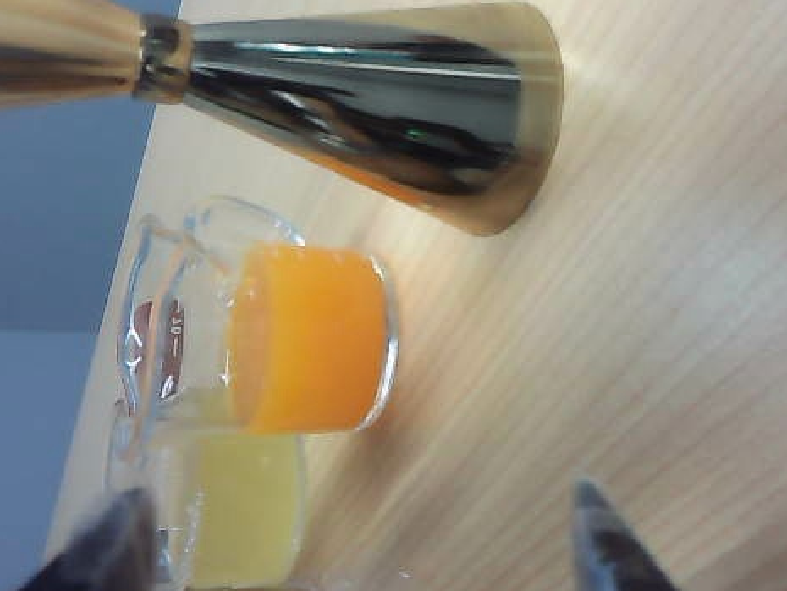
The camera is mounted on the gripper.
1. Tell me the horizontal and vertical moves to align the end effector with the gold jigger near (432, 105). Measure in mm.
Right: 7 mm, up: 20 mm.
2. What is the remaining forward travel for the fingers to reach the gold jigger near (432, 105)? Measure in mm.
~72 mm.
